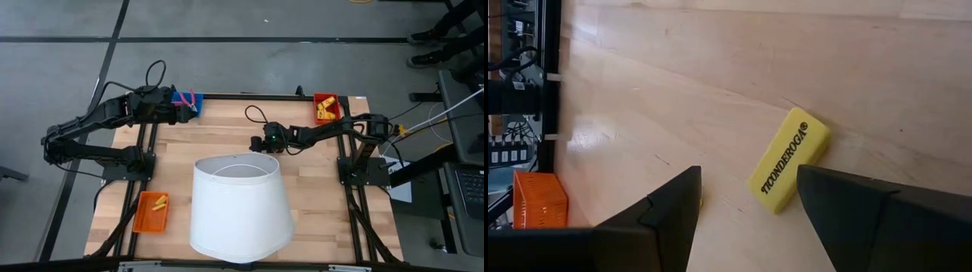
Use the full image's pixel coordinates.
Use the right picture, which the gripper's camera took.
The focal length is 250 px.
With the gripper as reference, the yellow eraser at 788,159 sits to the right.
Depth-wise, along the approach, the yellow eraser at 788,159 lies in front of the fingers by 1 cm.
